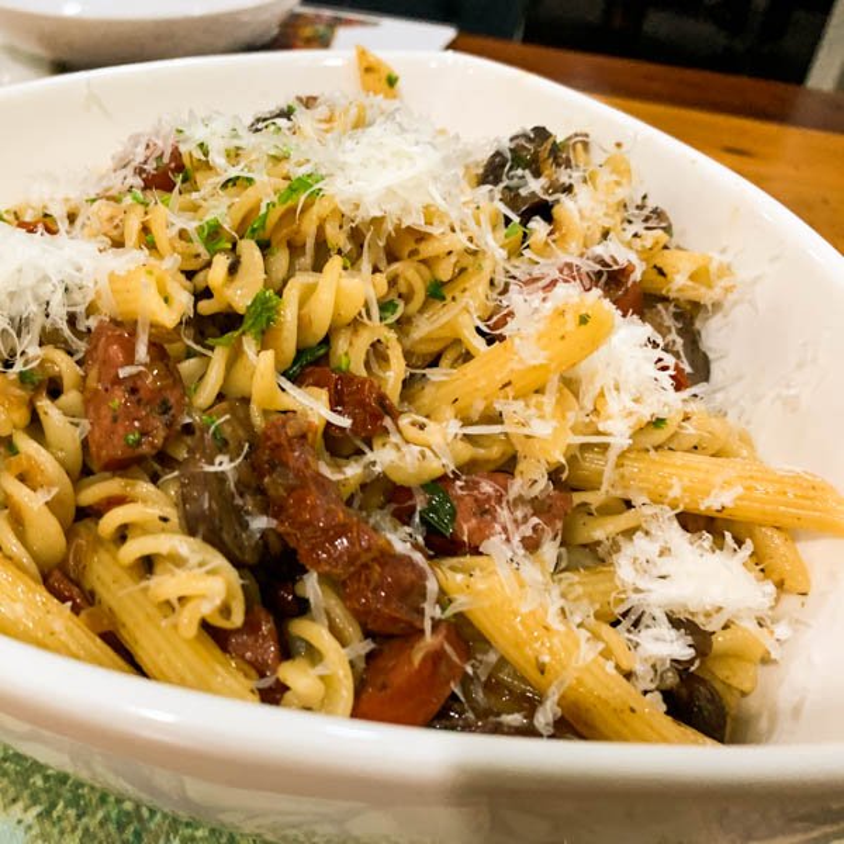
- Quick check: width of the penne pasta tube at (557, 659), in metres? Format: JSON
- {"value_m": 0.010}
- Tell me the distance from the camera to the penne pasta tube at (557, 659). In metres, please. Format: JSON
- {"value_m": 0.200}
